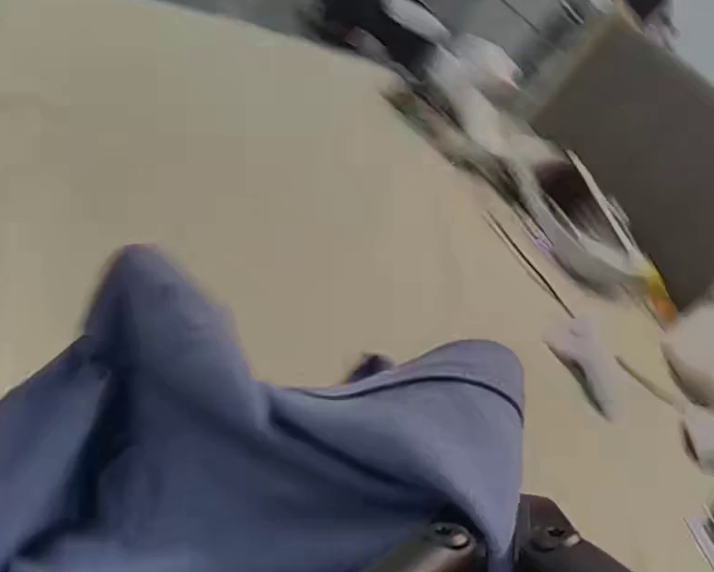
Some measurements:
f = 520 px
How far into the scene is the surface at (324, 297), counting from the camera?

roughly 448 millimeters

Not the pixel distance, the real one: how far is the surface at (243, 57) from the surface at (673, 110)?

roughly 756 millimeters

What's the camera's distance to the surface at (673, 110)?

roughly 804 millimeters

